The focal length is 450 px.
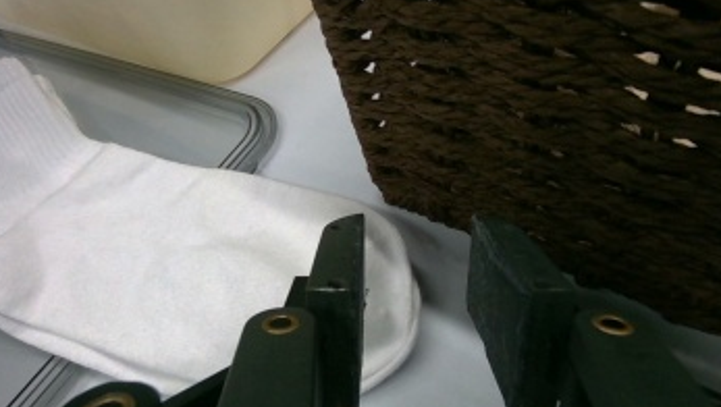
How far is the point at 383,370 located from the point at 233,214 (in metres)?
0.081

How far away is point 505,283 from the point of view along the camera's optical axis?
0.075 metres

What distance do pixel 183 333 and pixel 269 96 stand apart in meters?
0.135

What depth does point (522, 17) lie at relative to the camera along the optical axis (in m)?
0.089

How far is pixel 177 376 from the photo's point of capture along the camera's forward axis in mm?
133

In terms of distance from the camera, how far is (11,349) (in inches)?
6.77

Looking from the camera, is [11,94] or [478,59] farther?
[11,94]

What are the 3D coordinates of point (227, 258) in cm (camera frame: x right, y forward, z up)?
(-4.7, 16.3, -2.0)

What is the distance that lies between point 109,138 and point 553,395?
0.245 metres

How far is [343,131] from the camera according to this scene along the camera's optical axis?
211 millimetres

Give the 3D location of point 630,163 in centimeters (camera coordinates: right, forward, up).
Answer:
(6.4, 10.4, 1.0)

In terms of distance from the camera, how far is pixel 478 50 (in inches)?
4.04

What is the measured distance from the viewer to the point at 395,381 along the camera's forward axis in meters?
0.138

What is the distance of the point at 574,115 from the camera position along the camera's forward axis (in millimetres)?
102

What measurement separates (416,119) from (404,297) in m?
0.055

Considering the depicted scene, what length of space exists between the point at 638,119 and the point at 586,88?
0.013 meters

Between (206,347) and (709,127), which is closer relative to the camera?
(709,127)

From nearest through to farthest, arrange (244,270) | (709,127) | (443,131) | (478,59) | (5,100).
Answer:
(709,127), (478,59), (443,131), (244,270), (5,100)

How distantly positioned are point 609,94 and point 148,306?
154mm

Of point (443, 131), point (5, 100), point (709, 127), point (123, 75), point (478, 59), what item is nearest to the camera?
point (709, 127)

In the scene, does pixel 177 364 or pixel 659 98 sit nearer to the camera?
pixel 659 98

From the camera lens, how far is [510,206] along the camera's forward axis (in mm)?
138

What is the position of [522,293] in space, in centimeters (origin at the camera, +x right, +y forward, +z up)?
(2.6, 7.0, -1.4)
